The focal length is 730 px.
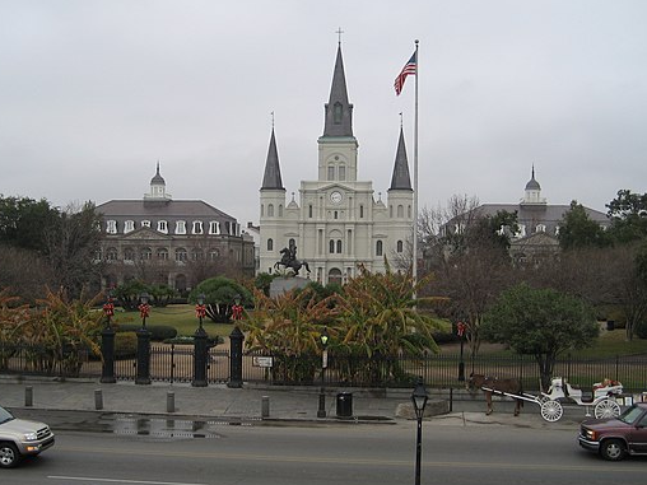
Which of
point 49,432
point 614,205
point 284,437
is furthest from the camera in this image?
point 614,205

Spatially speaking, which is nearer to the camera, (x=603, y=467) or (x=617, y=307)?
(x=603, y=467)

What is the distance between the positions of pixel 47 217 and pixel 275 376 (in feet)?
170

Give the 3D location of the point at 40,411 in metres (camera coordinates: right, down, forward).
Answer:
(-9.07, 5.42, 23.20)

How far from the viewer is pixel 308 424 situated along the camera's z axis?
861 inches

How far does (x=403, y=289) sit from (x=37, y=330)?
14287 millimetres

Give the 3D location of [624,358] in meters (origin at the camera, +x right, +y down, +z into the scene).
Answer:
(13.44, 5.17, 32.95)

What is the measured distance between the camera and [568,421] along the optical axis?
2264 cm

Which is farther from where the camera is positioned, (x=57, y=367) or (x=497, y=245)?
(x=497, y=245)

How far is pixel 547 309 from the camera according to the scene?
25705mm

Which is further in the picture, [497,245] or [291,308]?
[497,245]

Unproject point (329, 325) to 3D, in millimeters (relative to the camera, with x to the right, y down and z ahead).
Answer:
(219, 3194, 28217)

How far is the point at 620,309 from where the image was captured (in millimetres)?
54270

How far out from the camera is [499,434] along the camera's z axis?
20.6 m

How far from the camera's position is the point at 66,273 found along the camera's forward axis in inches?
2527

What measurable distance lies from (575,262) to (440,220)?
26.6m

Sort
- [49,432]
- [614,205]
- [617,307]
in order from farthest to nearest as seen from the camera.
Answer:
[614,205], [617,307], [49,432]

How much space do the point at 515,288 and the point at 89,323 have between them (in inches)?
647

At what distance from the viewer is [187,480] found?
1495cm

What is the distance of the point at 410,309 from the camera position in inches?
1031

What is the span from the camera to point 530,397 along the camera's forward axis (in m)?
23.8

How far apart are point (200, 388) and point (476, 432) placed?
34.9ft

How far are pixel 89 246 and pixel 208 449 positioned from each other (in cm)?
5674
